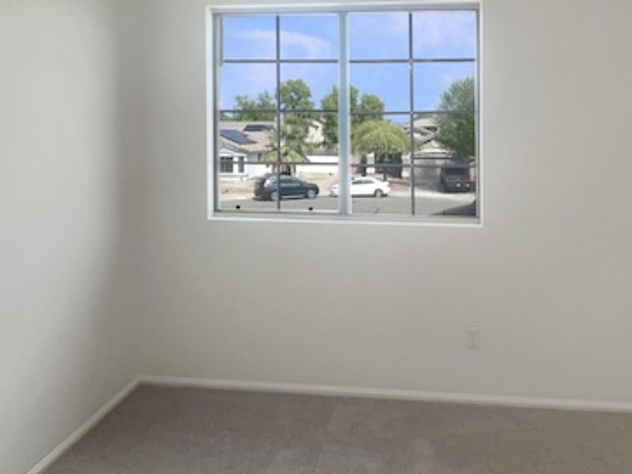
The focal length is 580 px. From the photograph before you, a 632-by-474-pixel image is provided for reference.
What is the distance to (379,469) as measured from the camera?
7.75 feet

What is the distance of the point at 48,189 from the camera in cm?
251

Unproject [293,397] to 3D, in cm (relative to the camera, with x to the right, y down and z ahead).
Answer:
(-11, 85, 309)

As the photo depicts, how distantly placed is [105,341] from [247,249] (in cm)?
83

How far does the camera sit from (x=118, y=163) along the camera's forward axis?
10.0 ft

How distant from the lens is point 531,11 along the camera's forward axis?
2.75 meters

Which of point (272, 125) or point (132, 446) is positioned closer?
point (132, 446)

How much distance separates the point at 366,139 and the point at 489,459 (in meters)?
1.71

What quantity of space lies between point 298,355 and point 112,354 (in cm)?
94

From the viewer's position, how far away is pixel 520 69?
2.77 meters

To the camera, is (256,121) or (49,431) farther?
(256,121)

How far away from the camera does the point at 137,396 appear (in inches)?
125

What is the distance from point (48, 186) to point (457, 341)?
79.9 inches

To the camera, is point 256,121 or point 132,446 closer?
point 132,446

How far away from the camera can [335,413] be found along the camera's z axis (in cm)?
288

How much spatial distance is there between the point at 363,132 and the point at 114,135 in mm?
1255

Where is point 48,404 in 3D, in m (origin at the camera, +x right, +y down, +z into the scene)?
(-1.10, 0.70, 2.53)

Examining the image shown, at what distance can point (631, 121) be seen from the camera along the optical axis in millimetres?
2670

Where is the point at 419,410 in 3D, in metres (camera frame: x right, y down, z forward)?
(0.53, 0.88, 2.89)

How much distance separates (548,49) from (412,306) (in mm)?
1441

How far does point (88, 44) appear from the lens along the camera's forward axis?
2760 millimetres
